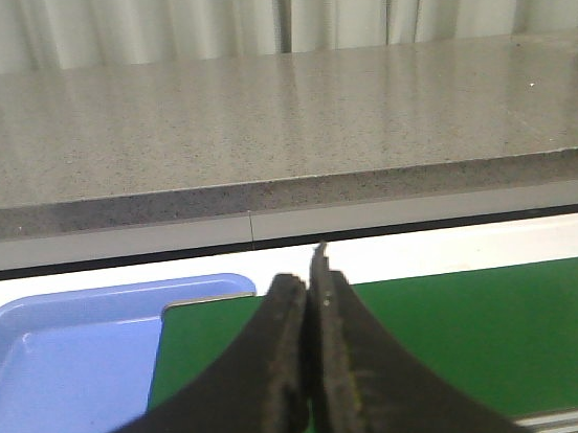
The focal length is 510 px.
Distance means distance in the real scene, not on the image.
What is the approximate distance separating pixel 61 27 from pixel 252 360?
122.9 centimetres

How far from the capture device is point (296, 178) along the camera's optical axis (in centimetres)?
60.2

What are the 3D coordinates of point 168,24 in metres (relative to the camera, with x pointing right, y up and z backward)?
(-0.277, 0.440, -1.170)

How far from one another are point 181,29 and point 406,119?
66.6cm

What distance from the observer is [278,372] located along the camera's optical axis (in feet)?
0.255

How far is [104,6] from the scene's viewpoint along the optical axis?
1127 mm

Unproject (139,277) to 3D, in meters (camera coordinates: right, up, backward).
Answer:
(-0.173, -0.071, -0.611)

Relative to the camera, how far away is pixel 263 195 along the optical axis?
1.987 ft

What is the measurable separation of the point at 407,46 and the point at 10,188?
2.855ft

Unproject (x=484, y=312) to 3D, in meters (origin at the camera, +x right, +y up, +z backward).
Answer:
(0.157, -0.077, -0.415)

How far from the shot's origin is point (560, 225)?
2.089 feet

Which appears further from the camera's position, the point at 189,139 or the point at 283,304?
the point at 189,139

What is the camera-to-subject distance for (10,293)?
60.2 cm

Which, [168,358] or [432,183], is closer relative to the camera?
[168,358]

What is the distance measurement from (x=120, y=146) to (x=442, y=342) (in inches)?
20.39

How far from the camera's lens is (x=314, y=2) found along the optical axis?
1160 mm

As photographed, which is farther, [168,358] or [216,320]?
[216,320]

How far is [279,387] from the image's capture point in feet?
0.244

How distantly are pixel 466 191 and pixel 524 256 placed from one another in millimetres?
101

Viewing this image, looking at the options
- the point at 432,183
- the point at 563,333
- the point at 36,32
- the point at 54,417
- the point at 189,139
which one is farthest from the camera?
the point at 36,32

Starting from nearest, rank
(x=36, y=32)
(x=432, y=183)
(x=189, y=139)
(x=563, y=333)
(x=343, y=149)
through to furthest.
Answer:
(x=563, y=333) → (x=432, y=183) → (x=343, y=149) → (x=189, y=139) → (x=36, y=32)

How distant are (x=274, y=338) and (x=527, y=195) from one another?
635 millimetres

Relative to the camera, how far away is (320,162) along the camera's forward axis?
63.5 centimetres
